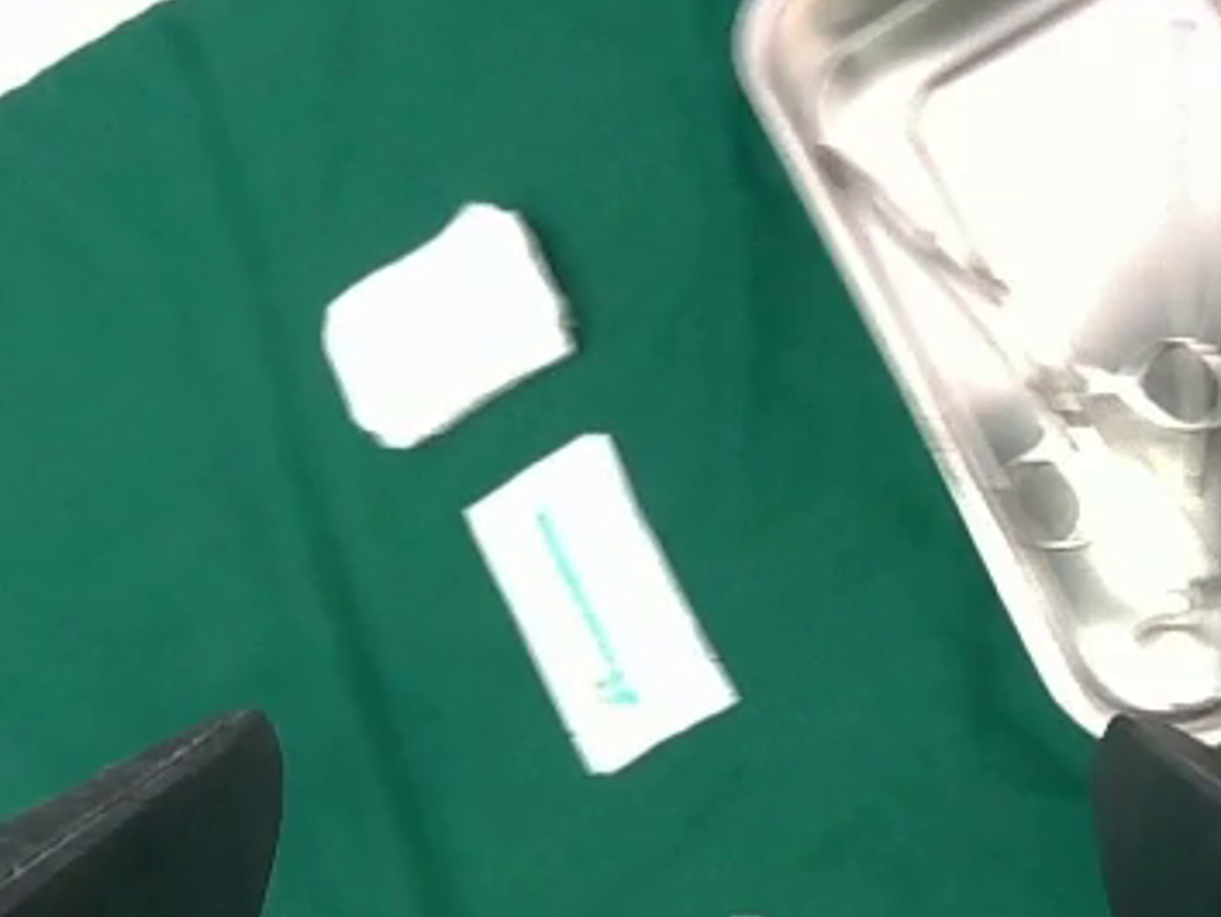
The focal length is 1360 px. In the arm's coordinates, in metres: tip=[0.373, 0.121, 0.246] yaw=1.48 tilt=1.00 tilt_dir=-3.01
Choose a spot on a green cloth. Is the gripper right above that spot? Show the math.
Green cloth: pixel (15, 405)
Spot straight below the gripper: (953, 698)
Offset right in the image ≈ -0.338 m
Offset up in the image ≈ 0.103 m
Image right, in the arm's axes = (cos(yaw), sin(yaw)) = (cos(1.48), sin(1.48)) = (0.091, 0.996)
Image up, in the arm's axes = (-sin(yaw), cos(yaw)) = (-0.996, 0.091)
Move = offset right · image right + offset up · image up = -0.338 · (0.091, 0.996) + 0.103 · (-0.996, 0.091) = (-0.133, -0.327) m
New position = tip + move = (0.373, 0.121) + (-0.133, -0.327) = (0.240, -0.206) m
Distance to move = √((-0.133)² + (-0.327)²) = 0.353 m
Lined up (within 0.02 m)? 0.353 ≥ 0.02, so no
